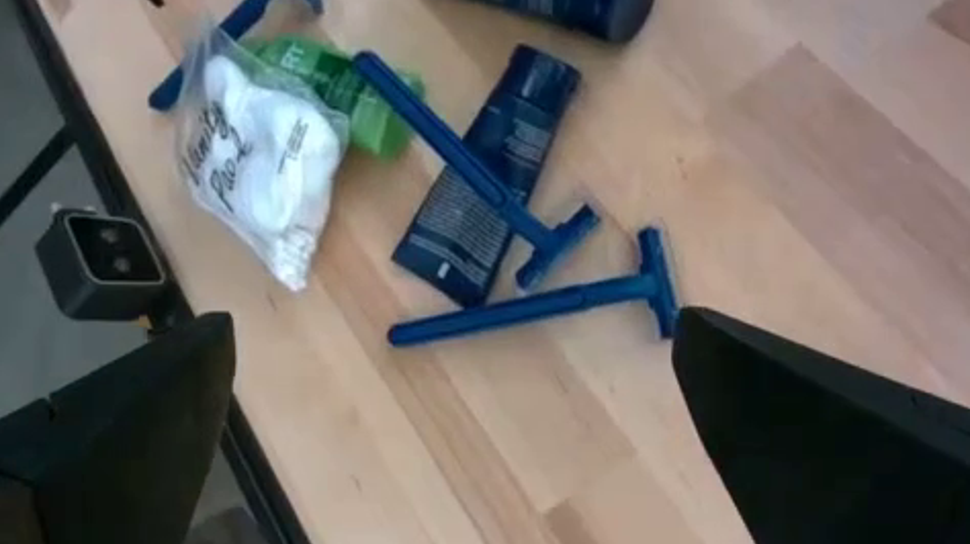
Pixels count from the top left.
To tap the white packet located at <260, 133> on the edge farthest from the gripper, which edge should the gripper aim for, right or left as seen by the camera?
left
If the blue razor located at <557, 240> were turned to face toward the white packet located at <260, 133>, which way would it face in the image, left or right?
left
